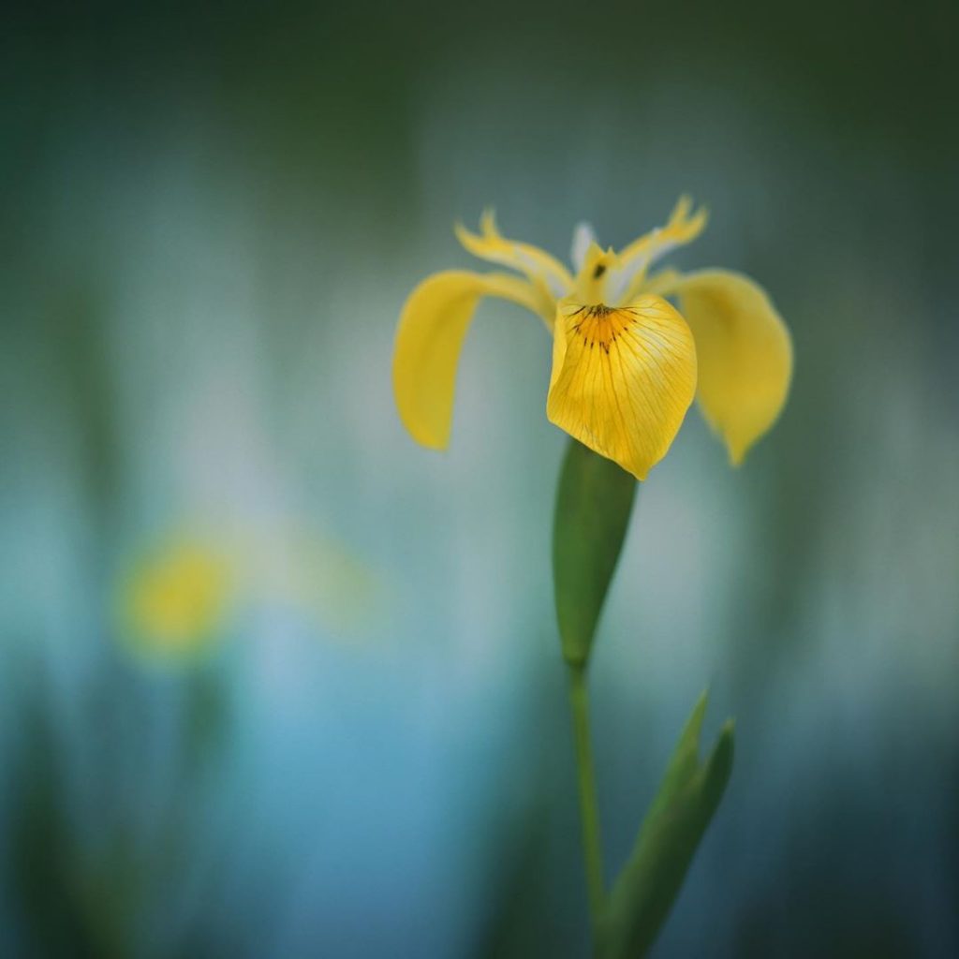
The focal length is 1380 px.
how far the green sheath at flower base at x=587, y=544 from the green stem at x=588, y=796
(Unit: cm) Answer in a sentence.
The distance separating the green sheath at flower base at x=587, y=544 and the green stem at x=588, y=796 is roughly 5.5 centimetres.
